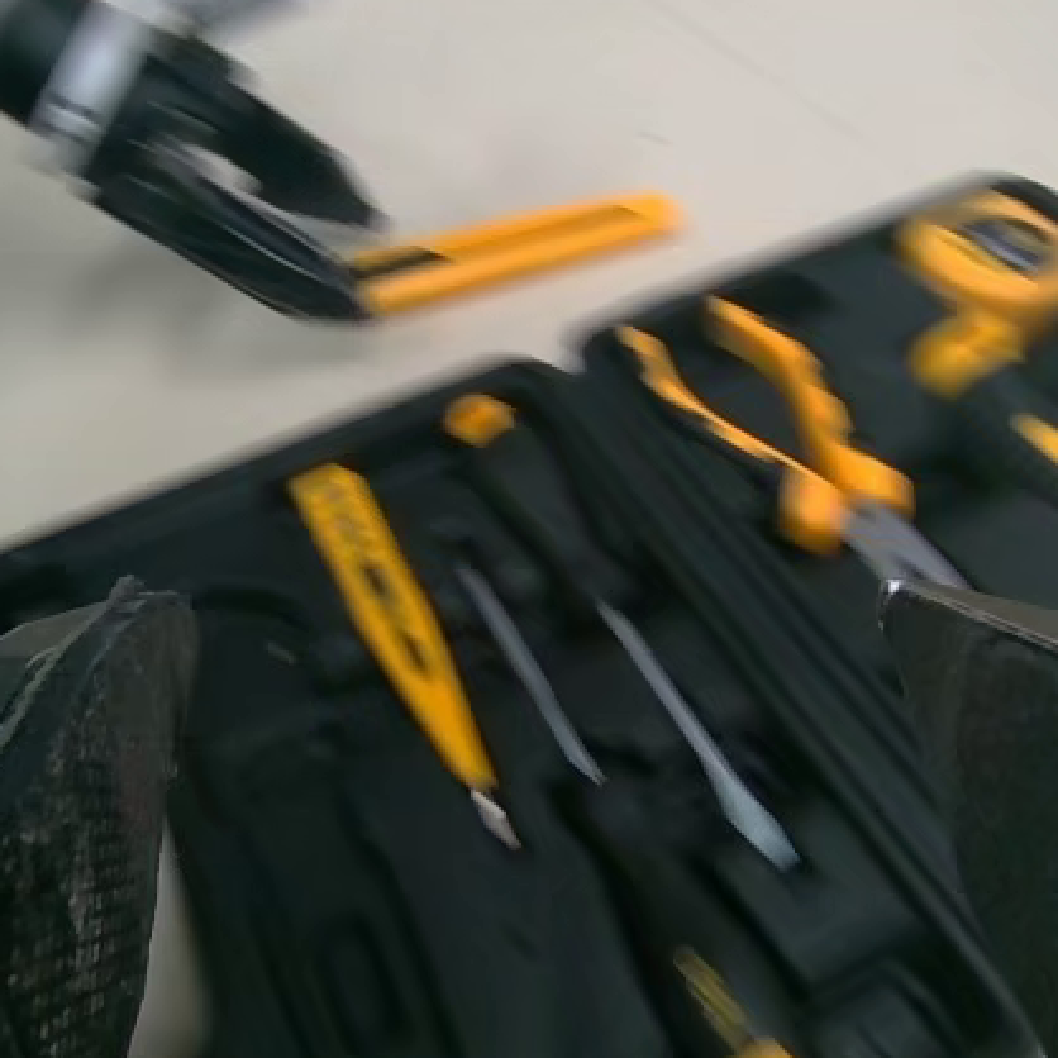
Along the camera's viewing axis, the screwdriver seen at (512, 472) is 28.8 cm out.
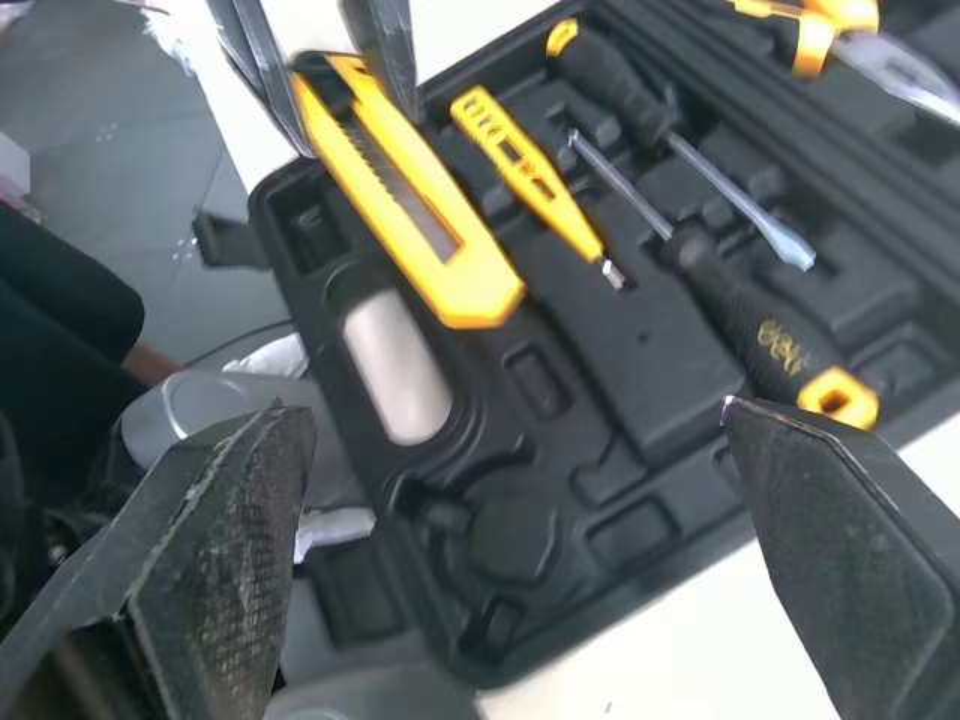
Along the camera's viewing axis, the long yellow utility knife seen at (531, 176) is 23.9 cm out.
